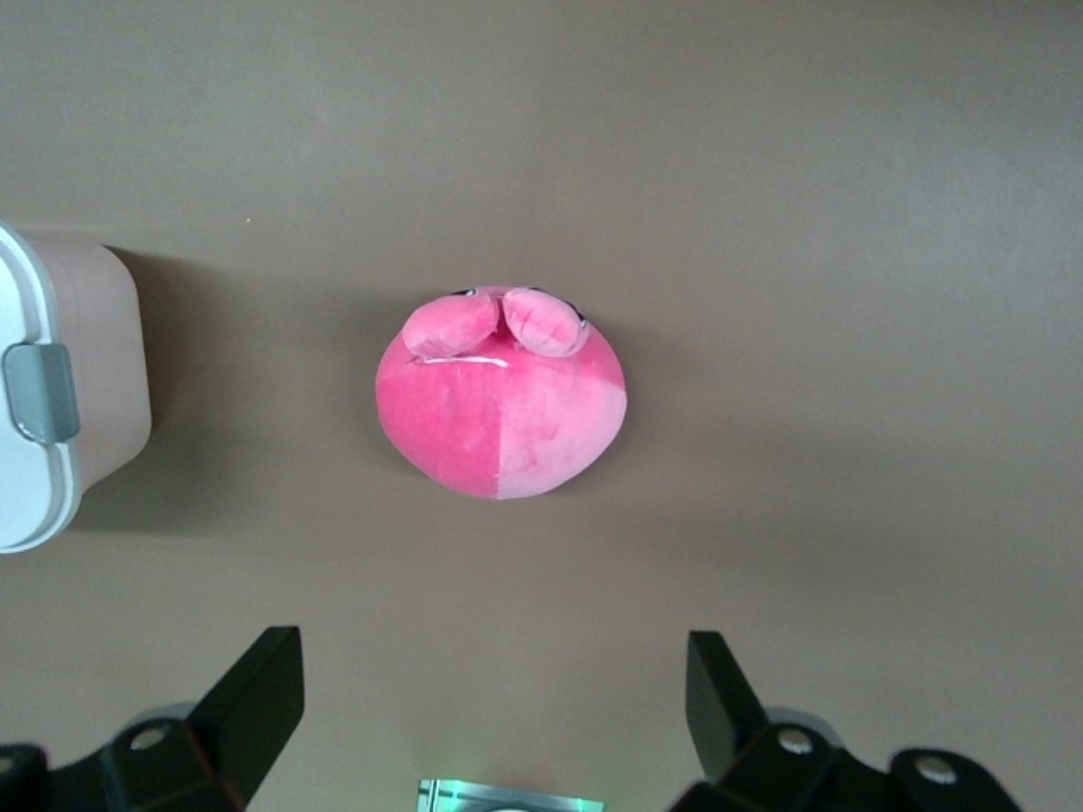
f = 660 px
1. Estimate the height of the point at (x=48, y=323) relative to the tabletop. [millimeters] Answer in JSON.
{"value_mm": 146}
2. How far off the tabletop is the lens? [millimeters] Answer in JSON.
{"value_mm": 553}
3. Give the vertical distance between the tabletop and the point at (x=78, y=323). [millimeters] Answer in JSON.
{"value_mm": 113}
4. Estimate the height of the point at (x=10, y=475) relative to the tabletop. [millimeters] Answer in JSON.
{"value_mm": 156}
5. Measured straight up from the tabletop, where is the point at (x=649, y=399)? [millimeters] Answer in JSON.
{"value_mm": 0}
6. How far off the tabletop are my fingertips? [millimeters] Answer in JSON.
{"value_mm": 410}
